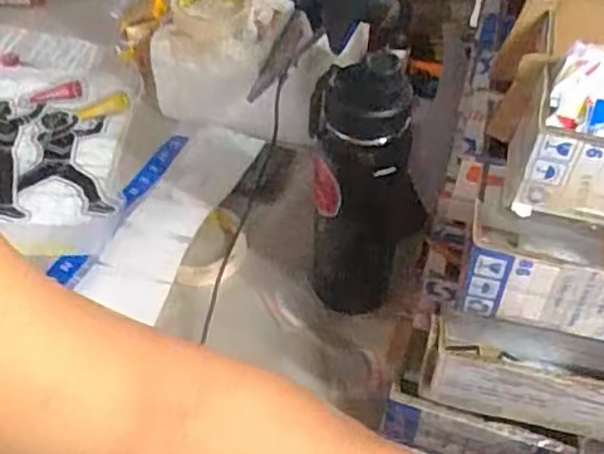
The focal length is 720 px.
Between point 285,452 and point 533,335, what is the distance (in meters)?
0.276

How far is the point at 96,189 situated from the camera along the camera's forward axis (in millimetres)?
847

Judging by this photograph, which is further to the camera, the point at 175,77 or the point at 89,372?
the point at 175,77

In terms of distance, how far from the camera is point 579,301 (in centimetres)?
47.6

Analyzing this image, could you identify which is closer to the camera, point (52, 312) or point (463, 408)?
point (52, 312)

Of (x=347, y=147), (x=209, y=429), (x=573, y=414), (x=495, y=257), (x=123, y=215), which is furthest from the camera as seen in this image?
(x=123, y=215)

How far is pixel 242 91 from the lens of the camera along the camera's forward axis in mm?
856

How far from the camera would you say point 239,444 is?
1.221ft

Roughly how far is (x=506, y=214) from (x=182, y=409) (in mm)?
311

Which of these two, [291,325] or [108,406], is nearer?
[108,406]

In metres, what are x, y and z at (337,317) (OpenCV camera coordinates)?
(0.036, 0.090, 0.712)

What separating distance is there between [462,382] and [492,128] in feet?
0.619

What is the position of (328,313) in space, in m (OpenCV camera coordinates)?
(0.027, 0.086, 0.715)

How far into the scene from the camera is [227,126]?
35.24 inches

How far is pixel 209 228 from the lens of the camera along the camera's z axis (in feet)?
2.587

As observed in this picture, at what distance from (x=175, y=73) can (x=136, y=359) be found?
0.596 m

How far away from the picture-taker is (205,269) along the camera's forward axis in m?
0.741

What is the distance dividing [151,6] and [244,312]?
16.91 inches

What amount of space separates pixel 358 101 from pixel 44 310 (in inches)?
12.61

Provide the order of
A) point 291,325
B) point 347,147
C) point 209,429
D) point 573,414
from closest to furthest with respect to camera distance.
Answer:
1. point 209,429
2. point 573,414
3. point 347,147
4. point 291,325

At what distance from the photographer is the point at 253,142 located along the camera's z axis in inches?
34.82

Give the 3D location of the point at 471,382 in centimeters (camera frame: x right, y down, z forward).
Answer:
(12.6, 11.6, 52.6)

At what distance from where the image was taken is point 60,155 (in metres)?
0.890
